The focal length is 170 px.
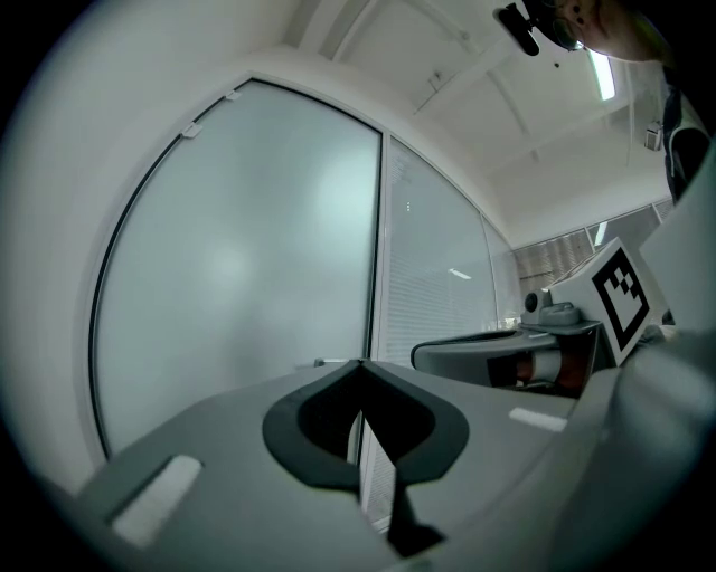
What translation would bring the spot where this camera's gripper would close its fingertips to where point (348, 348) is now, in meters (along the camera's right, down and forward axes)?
(-0.041, 0.150, 0.401)

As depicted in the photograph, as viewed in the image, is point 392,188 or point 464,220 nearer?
point 392,188

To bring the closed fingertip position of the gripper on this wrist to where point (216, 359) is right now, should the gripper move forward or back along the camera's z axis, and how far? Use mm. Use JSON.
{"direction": "forward", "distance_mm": 217}

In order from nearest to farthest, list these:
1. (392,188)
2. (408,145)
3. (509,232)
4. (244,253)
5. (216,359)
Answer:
(216,359) → (244,253) → (392,188) → (408,145) → (509,232)

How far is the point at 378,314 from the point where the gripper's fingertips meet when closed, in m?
0.455

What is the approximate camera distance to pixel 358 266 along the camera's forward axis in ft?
1.906

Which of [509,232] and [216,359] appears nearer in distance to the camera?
[216,359]

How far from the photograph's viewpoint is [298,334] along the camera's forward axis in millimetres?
447

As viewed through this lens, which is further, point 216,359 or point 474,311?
point 474,311

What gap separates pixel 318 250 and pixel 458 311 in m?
0.785

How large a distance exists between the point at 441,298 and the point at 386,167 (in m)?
0.706

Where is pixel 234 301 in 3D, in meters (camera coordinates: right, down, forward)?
(-0.320, 0.045, 0.376)

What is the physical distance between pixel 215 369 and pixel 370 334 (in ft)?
1.506

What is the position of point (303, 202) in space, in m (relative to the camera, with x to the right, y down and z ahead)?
(-0.184, -0.270, 0.518)

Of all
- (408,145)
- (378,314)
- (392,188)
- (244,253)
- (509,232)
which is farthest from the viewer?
(509,232)

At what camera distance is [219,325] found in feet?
1.139

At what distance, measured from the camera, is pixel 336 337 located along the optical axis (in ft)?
1.636

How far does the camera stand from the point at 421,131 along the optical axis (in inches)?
44.17

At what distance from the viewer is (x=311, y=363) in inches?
17.64

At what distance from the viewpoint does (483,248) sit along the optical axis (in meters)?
1.217

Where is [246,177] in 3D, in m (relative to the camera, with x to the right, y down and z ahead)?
(-0.358, -0.341, 0.428)

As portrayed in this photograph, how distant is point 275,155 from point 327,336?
0.655 m

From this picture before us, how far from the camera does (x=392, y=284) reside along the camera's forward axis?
0.623m

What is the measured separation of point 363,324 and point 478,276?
0.990m

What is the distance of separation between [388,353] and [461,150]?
252.8cm

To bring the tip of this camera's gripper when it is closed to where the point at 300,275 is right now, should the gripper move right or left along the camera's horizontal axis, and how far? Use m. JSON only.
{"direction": "left", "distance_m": 0.179}

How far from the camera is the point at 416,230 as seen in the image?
762mm
